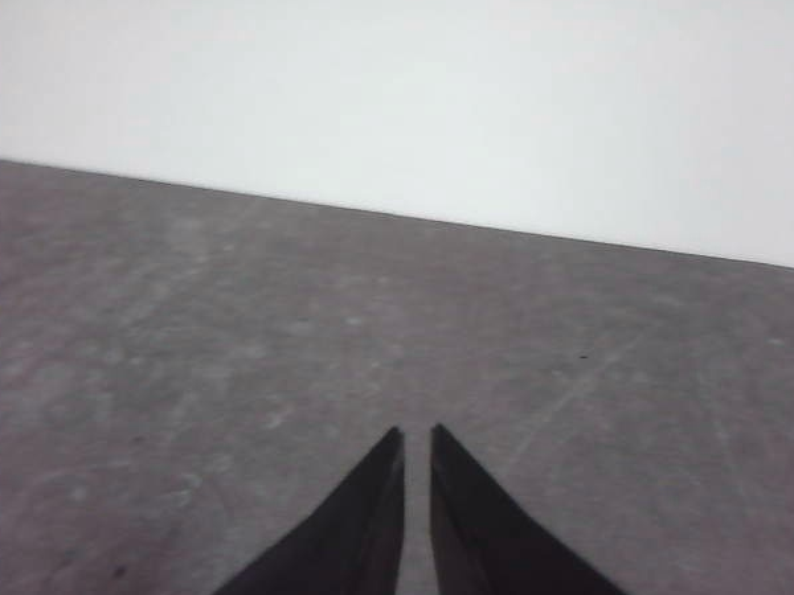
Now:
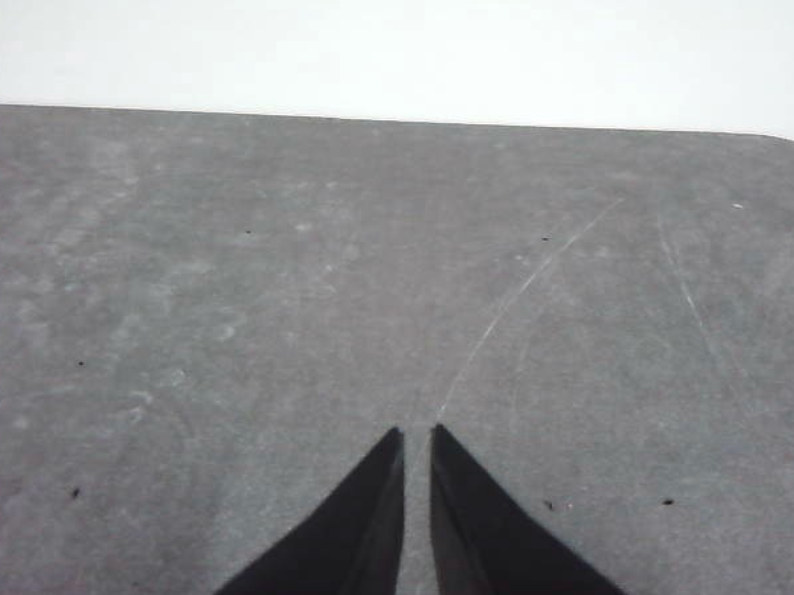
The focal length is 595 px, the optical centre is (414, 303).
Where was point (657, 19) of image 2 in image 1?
[706, 153]
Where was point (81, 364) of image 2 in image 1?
[139, 439]
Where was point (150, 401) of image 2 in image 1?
[198, 485]
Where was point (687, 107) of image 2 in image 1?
[731, 236]
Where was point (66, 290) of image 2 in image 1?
[133, 363]
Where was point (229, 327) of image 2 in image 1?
[277, 416]
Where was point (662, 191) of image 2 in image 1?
[702, 318]
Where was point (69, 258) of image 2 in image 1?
[139, 331]
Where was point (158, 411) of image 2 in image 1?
[204, 496]
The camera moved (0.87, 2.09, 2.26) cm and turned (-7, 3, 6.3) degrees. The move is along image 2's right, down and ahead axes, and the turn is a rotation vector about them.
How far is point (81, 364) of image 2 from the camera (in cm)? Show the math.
Same point in image 1: (139, 439)
Lens distortion: small
With the camera's turn undone = (139, 439) rotated by (7, -3, -6.3) degrees = (120, 398)
Shift in x = 120 - 81 = 39 px
Pixels from centre = 120 - 414 = -294 px
Depth = (focal length · move right - pixels from centre · move ahead) / shift = (595 · 0.87 - (-294) · 2.26) / 39 = (517.65 - (-664.44)) / 39 = 1182.09 / 39 = 30.3 cm
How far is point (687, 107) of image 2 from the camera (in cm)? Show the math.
Same point in image 1: (731, 236)
Lens distortion: small
With the camera's turn undone = (731, 236) rotated by (7, -3, -6.3) degrees = (686, 131)
Shift in y = 131 - 107 = 24 px
Pixels from centre = 131 - 303 = -172 px
Depth = (focal length · move down - pixels from centre · move ahead) / shift = (595 · 2.09 - (-172) · 2.26) / 24 = (1243.55 - (-388.72)) / 24 = 1632.27 / 24 = 68.0 cm
